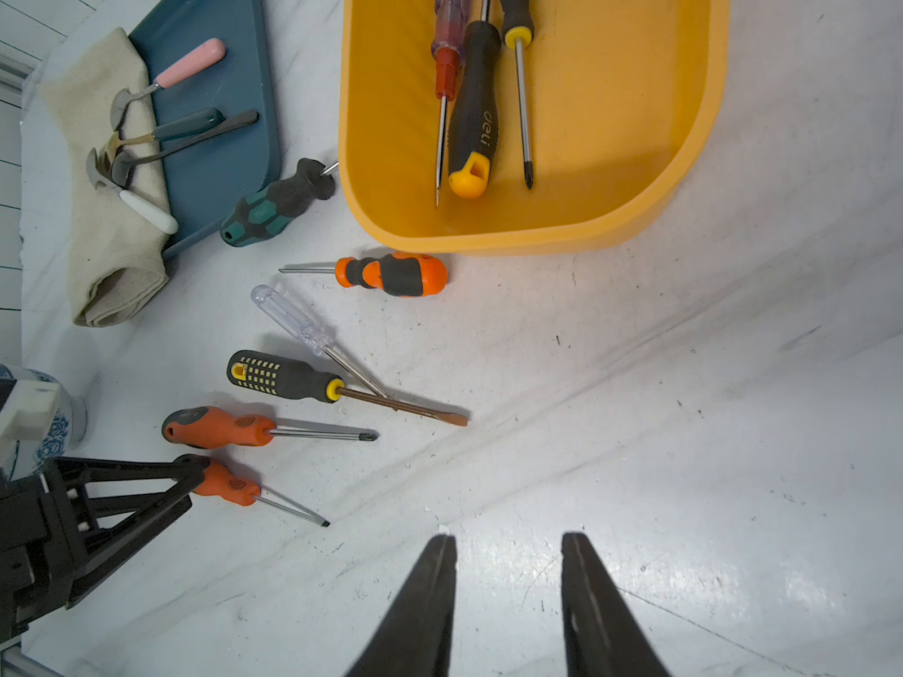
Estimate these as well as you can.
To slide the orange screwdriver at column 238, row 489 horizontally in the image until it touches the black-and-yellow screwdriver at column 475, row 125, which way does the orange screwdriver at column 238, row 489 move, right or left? Right.
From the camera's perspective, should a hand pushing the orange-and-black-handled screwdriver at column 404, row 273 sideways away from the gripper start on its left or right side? Right.
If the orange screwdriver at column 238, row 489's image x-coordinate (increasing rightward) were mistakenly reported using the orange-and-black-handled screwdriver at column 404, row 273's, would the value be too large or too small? Too large.
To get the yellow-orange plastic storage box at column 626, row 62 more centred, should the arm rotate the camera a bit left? No.
